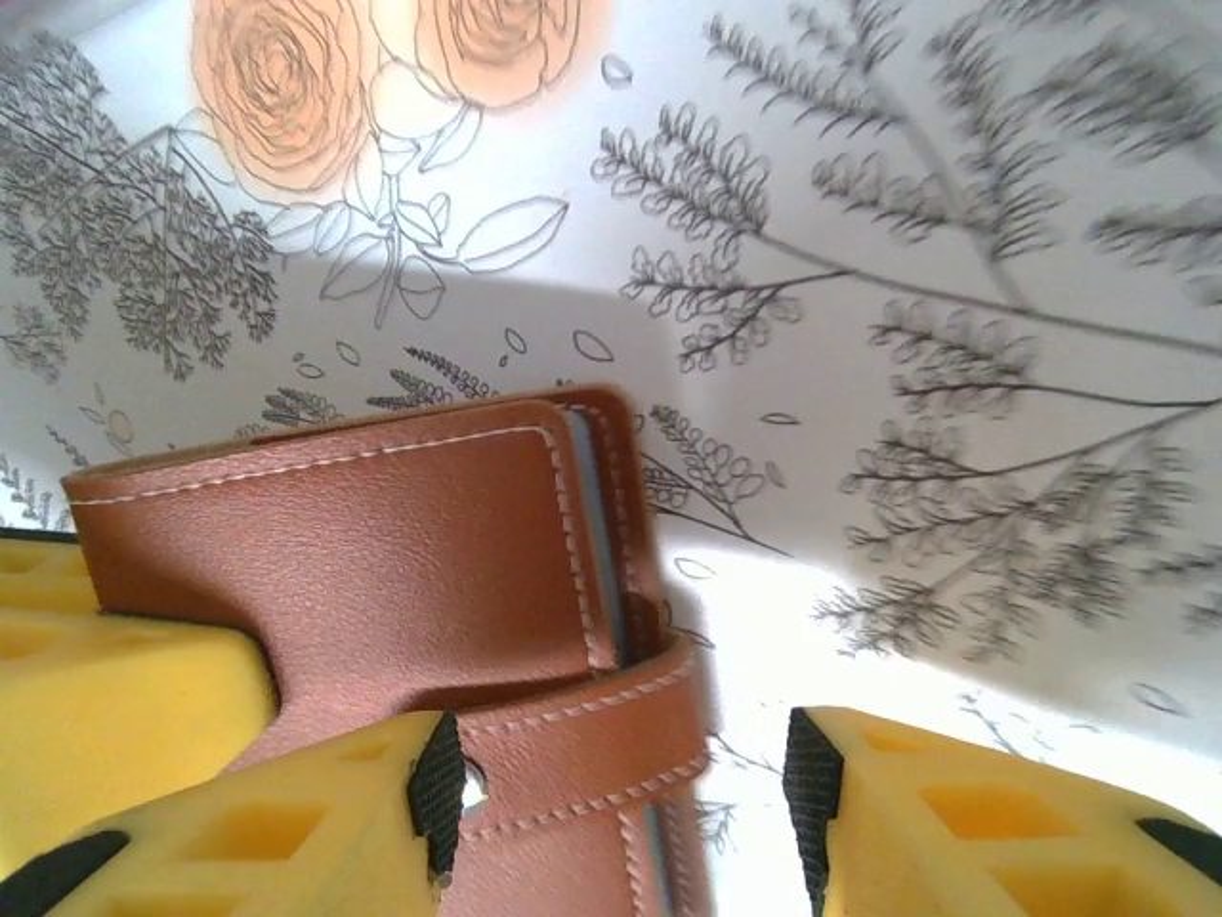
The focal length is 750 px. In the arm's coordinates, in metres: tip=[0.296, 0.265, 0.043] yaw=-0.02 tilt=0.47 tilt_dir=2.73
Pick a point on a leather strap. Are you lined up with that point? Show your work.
Leather strap: pixel (573, 755)
Going straight down, the gripper lands at: (660, 695)
Offset right in the image ~ -0.010 m
Offset up in the image ~ -0.006 m
Image right, in the arm's axes = (cos(yaw), sin(yaw)) = (cos(-0.02), sin(-0.02)) = (1.000, -0.020)
Image up, in the arm's axes = (-sin(yaw), cos(yaw)) = (0.020, 1.000)
Move = offset right * image right + offset up * image up = -0.010 * (1.000, -0.020) + (-0.006) * (0.020, 1.000) = (-0.010, -0.006) m
New position = tip + move = (0.296, 0.265) + (-0.010, -0.006) = (0.286, 0.259) m
Distance to move = sqrt((-0.010)**2 + (-0.006)**2) = 0.012 m
Lined up (within 0.02 m)? 0.012 < 0.02, so yes
